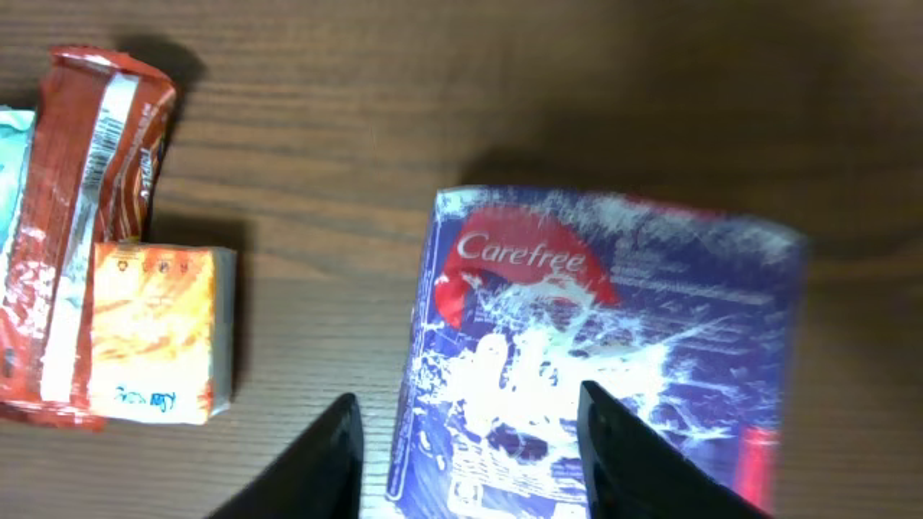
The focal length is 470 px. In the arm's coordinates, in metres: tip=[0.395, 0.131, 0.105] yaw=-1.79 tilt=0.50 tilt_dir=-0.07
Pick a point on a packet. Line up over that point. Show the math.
Packet: at (107, 94)
Spot straight below the gripper: (471, 378)
Gap right in the picture ≈ -0.154 m
Gap up in the picture ≈ 0.108 m
Picture right, in the arm's axes = (cos(yaw), sin(yaw)) = (cos(-1.79), sin(-1.79)) = (-0.217, -0.976)
Picture up, in the arm's axes = (-sin(yaw), cos(yaw)) = (0.976, -0.217)
Move = gap right × picture right + gap up × picture up = -0.154 × (-0.217, -0.976) + 0.108 × (0.976, -0.217) = (0.139, 0.127) m
Target = tip + move = (0.395, 0.131) + (0.139, 0.127) = (0.534, 0.258) m
Distance to move = √(0.139² + 0.127²) = 0.188 m
Already lined up (within 0.02 m)? 0.188 ≥ 0.02, so no
